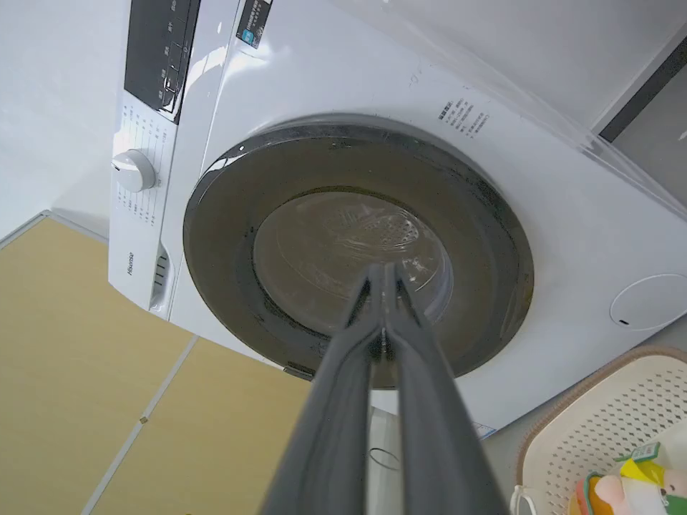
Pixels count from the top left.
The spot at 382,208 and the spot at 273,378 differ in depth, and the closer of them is the spot at 382,208.
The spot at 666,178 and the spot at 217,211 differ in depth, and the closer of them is the spot at 217,211.
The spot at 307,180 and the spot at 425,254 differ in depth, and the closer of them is the spot at 307,180.
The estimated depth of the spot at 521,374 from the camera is 60.8cm.
